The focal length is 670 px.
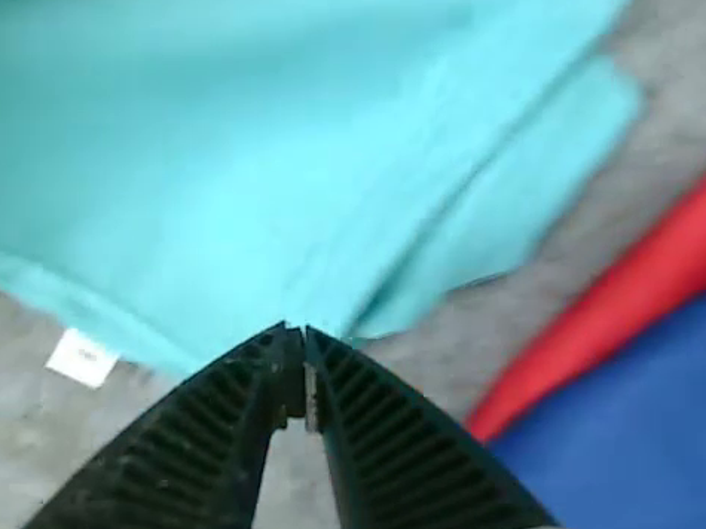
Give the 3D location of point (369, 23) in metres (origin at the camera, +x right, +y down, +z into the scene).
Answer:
(0.004, -0.059, 0.164)

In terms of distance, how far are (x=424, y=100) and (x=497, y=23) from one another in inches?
0.98

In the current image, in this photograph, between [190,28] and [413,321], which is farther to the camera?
[413,321]

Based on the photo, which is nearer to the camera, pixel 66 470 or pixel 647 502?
pixel 647 502

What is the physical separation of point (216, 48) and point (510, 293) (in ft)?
0.343

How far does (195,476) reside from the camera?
0.303 feet

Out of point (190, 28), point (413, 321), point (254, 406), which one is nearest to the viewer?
point (254, 406)

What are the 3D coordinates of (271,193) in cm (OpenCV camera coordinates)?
(-2.2, -1.9, 18.1)

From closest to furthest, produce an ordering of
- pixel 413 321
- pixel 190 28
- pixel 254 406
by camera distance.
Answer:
pixel 254 406 → pixel 190 28 → pixel 413 321

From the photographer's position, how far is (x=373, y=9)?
0.162 m

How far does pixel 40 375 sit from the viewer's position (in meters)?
0.205

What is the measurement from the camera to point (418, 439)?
10.2cm

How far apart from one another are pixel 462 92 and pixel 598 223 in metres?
0.054

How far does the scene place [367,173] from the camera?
0.584ft

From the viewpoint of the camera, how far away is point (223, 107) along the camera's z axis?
0.171 meters

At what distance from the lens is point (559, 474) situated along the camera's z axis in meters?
0.175

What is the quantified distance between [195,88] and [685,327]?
13.4 centimetres

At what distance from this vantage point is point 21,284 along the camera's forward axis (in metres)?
0.191

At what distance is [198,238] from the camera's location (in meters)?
0.186

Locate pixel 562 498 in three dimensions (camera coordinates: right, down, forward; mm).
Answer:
(54, 60, 177)

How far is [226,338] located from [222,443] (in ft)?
0.329

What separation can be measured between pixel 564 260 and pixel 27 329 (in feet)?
0.513
